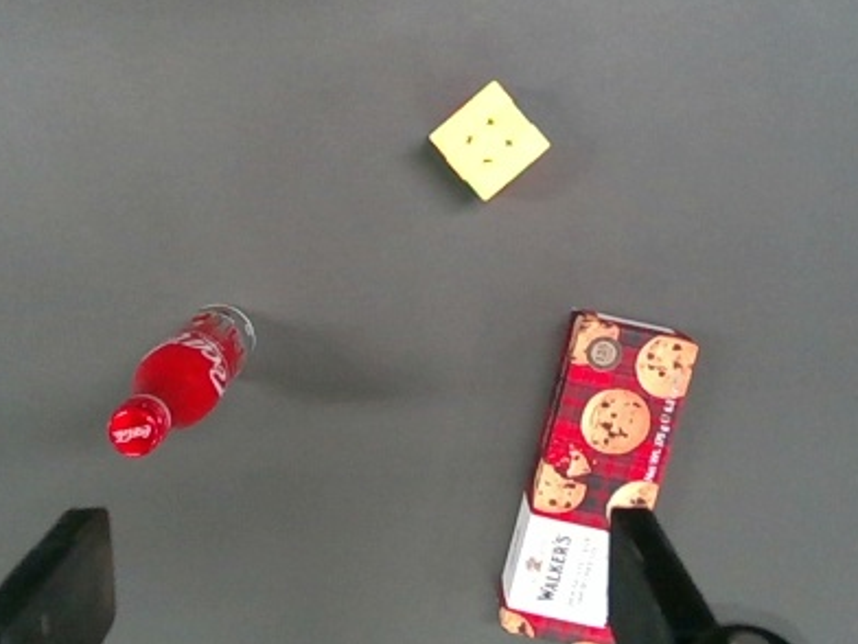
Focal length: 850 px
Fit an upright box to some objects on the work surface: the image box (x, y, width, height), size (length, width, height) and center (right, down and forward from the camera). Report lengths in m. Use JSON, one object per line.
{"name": "red soda bottle", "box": [109, 304, 145, 154], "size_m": [0.046, 0.045, 0.183], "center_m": [-0.147, 0.026, 0.532]}

